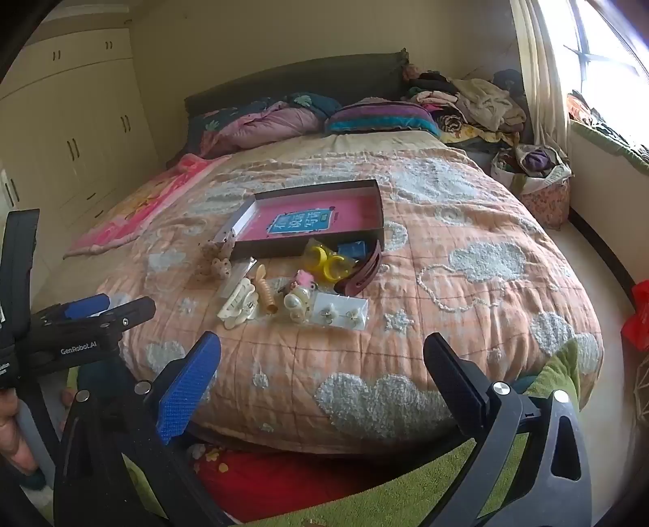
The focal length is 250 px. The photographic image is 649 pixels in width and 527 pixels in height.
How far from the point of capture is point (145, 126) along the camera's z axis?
206.0 centimetres

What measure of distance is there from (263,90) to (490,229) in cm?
226.0

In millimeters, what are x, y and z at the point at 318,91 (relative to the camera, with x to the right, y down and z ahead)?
(-38, -1509, 1777)

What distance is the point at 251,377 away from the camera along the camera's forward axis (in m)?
0.27

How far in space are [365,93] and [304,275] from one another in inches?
81.27

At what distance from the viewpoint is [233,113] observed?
1.29 m

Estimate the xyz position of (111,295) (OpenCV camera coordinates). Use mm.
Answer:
(-477, 66, 410)

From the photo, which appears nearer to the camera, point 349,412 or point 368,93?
point 349,412

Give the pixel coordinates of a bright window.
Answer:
[609,61]

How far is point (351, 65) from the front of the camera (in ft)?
5.33

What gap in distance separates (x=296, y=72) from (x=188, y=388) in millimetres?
2412

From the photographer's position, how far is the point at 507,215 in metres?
0.38

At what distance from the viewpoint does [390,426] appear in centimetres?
22.4

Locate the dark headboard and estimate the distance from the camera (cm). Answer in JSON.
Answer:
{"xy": [304, 77], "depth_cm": 172.9}

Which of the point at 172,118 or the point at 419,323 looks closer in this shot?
the point at 419,323

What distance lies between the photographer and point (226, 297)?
1.148 ft

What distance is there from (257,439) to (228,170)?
1064mm

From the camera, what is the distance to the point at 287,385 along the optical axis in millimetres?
256

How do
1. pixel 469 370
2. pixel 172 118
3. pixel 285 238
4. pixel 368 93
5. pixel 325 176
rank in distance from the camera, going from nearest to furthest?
pixel 469 370 < pixel 285 238 < pixel 325 176 < pixel 368 93 < pixel 172 118
